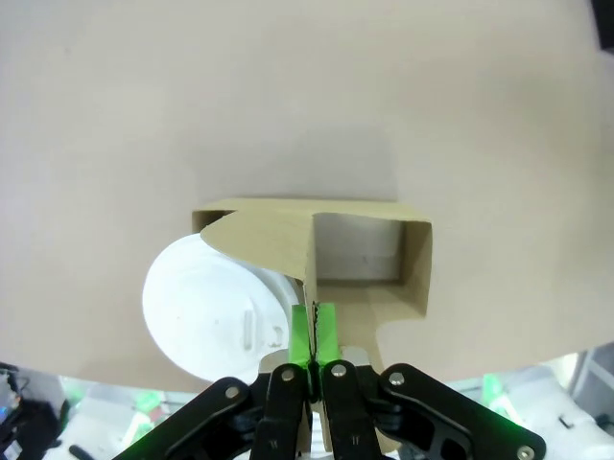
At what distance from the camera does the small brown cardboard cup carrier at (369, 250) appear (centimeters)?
It's roughly 36.2cm from the lens.
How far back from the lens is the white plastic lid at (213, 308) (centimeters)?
17.4cm.
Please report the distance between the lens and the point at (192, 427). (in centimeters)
Looks like 8.5cm.
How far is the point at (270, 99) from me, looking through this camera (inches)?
Looks like 12.9in.
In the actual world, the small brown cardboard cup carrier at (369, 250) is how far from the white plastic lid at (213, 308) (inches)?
Looks like 8.7in.
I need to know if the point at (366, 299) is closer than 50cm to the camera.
yes
